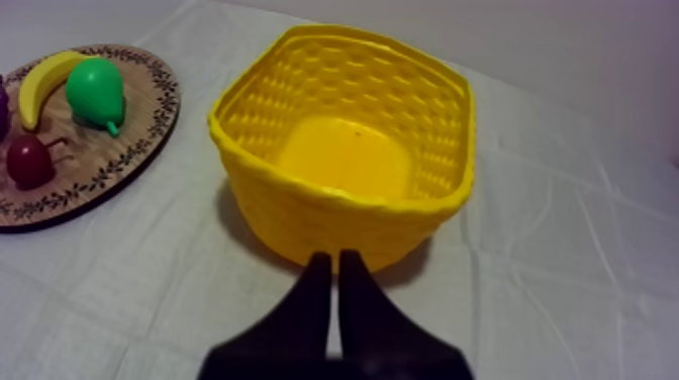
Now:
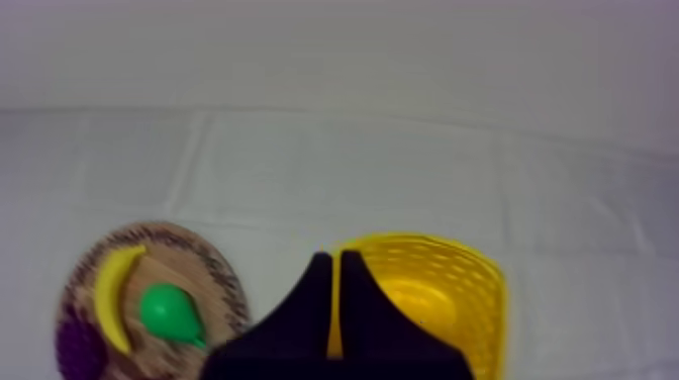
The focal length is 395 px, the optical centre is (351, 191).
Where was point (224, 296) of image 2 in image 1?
[161, 97]
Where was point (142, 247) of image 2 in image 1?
[97, 57]
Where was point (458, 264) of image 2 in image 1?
[419, 92]
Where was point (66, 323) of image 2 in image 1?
out of view
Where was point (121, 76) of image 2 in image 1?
out of view
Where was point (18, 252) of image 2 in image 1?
out of view
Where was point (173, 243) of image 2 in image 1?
[128, 58]
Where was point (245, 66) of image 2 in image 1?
out of view
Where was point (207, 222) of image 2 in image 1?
[168, 56]
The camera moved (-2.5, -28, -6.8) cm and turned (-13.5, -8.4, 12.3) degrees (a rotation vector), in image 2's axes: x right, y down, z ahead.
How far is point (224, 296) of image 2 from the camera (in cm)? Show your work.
Same point in image 1: (161, 97)
Lens distortion: too large to triangulate
Depth by eye ~ 45.0 cm
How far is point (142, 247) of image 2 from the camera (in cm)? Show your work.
Same point in image 1: (97, 57)
Lens distortion: too large to triangulate
Depth by eye ~ 48.3 cm
